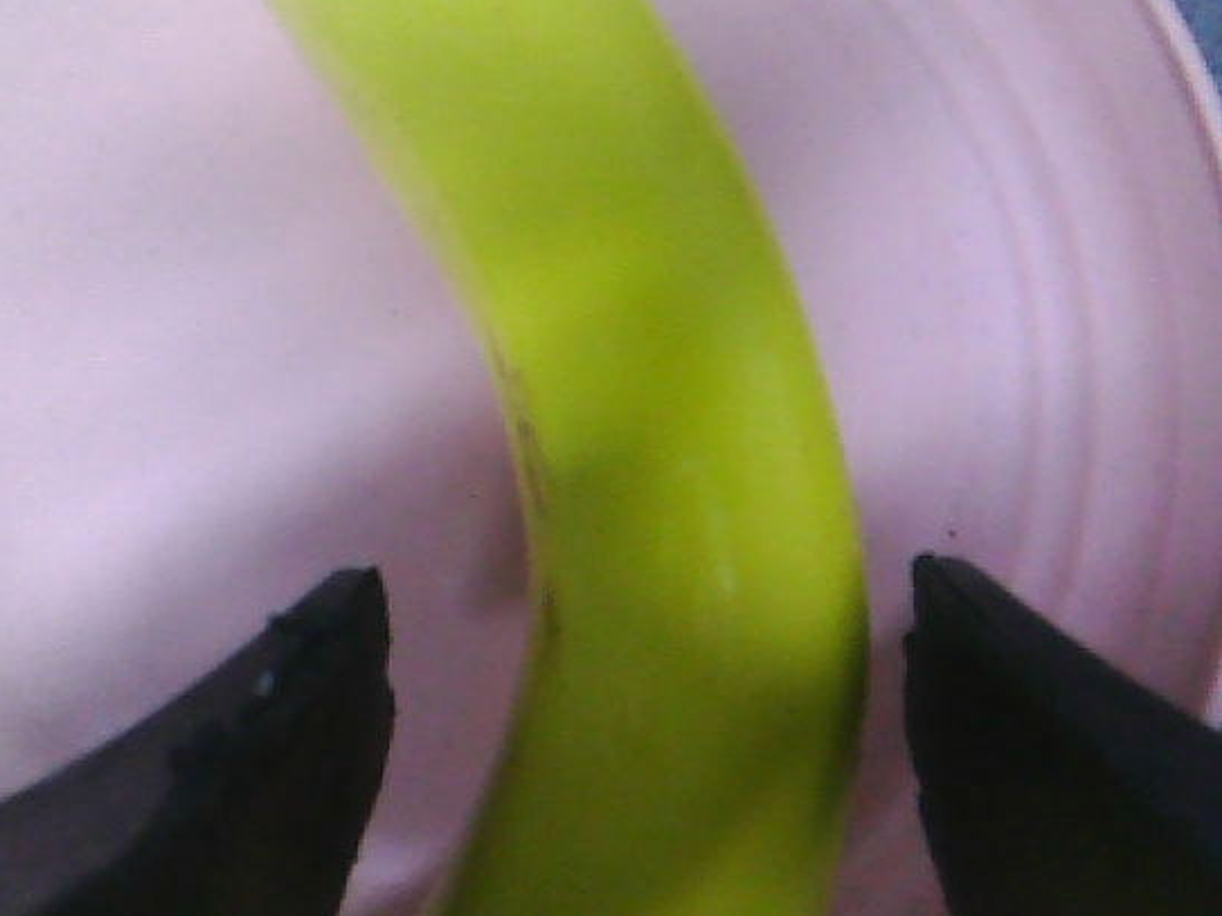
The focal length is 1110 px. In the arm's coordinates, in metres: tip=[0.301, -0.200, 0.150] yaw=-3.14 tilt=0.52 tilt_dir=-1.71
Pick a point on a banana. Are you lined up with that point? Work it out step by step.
Banana: at (658, 820)
Spot straight below the gripper: (641, 693)
Offset right in the image ~ 0.002 m
Offset up in the image ~ -0.013 m
Image right, in the arm's axes = (cos(yaw), sin(yaw)) = (cos(-3.14), sin(-3.14)) = (-1.000, -0.002)
Image up, in the arm's axes = (-sin(yaw), cos(yaw)) = (0.002, -1.000)
Move = offset right * image right + offset up * image up = 0.002 * (-1.000, -0.002) + (-0.013) * (0.002, -1.000) = (-0.002, 0.013) m
Goal = tip + move = (0.301, -0.200) + (-0.002, 0.013) = (0.299, -0.187) m
Length of the move = sqrt((-0.002)**2 + 0.013**2) = 0.013 m
Lined up (within 0.02 m)? 0.013 < 0.02, so yes
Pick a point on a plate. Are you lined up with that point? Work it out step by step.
Plate: at (208, 381)
Spot straight below the gripper: (641, 693)
Offset right in the image ~ -0.055 m
Offset up in the image ~ 0.035 m
Image right, in the arm's axes = (cos(yaw), sin(yaw)) = (cos(-3.14), sin(-3.14)) = (-1.000, -0.002)
Image up, in the arm's axes = (-sin(yaw), cos(yaw)) = (0.002, -1.000)
Move = offset right * image right + offset up * image up = -0.055 * (-1.000, -0.002) + 0.035 * (0.002, -1.000) = (0.055, -0.035) m
Goal = tip + move = (0.301, -0.200) + (0.055, -0.035) = (0.356, -0.235) m
Length of the move = sqrt(0.055**2 + (-0.035)**2) = 0.065 m
Lined up (within 0.02 m)? 0.065 >= 0.02, so no
